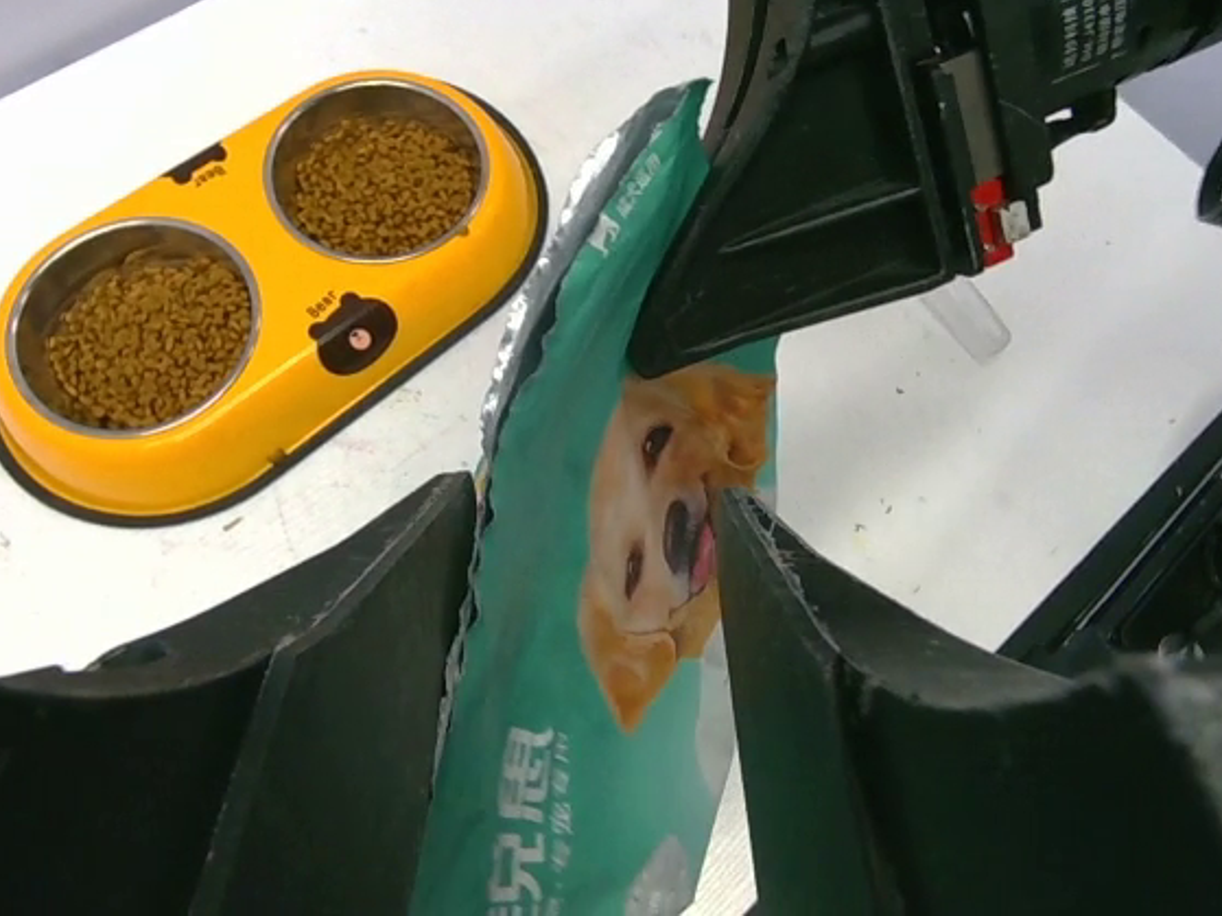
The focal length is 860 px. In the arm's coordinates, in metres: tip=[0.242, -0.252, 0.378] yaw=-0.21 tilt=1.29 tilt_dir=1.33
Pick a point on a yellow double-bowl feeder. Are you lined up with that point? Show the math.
Yellow double-bowl feeder: at (184, 342)
Where the gripper would land if lowered straight down: (575, 565)
Gap right in the picture ~ -0.220 m
Gap up in the picture ~ 0.177 m
Picture right, in the arm's axes = (cos(yaw), sin(yaw)) = (cos(-0.21), sin(-0.21)) = (0.978, -0.208)
Picture up, in the arm's axes = (-sin(yaw), cos(yaw)) = (0.208, 0.978)
Move = gap right * picture right + gap up * picture up = -0.220 * (0.978, -0.208) + 0.177 * (0.208, 0.978) = (-0.178, 0.219) m
New position = tip + move = (0.242, -0.252) + (-0.178, 0.219) = (0.064, -0.033) m
Length of the move = sqrt((-0.178)**2 + 0.219**2) = 0.282 m
Lined up (within 0.02 m)? 0.282 >= 0.02, so no
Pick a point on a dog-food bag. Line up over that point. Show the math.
Dog-food bag: at (589, 720)
Where the gripper would land if lowered straight down: (575, 565)
Gap right in the picture ~ 0.006 m
Gap up in the picture ~ -0.032 m
Picture right, in the arm's axes = (cos(yaw), sin(yaw)) = (cos(-0.21), sin(-0.21)) = (0.978, -0.208)
Picture up, in the arm's axes = (-sin(yaw), cos(yaw)) = (0.208, 0.978)
Move = gap right * picture right + gap up * picture up = 0.006 * (0.978, -0.208) + (-0.032) * (0.208, 0.978) = (-0.001, -0.033) m
New position = tip + move = (0.242, -0.252) + (-0.001, -0.033) = (0.241, -0.285) m
Length of the move = sqrt((-0.001)**2 + (-0.033)**2) = 0.033 m
Lined up already (within 0.02 m)? 0.033 >= 0.02, so no
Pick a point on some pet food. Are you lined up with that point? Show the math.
Pet food: at (385, 184)
Where the gripper would land if lowered straight down: (575, 565)
Gap right in the picture ~ -0.117 m
Gap up in the picture ~ 0.288 m
Picture right, in the arm's axes = (cos(yaw), sin(yaw)) = (cos(-0.21), sin(-0.21)) = (0.978, -0.208)
Picture up, in the arm's axes = (-sin(yaw), cos(yaw)) = (0.208, 0.978)
Move = gap right * picture right + gap up * picture up = -0.117 * (0.978, -0.208) + 0.288 * (0.208, 0.978) = (-0.055, 0.306) m
New position = tip + move = (0.242, -0.252) + (-0.055, 0.306) = (0.187, 0.054) m
Length of the move = sqrt((-0.055)**2 + 0.306**2) = 0.311 m
Lined up (within 0.02 m)? 0.311 >= 0.02, so no
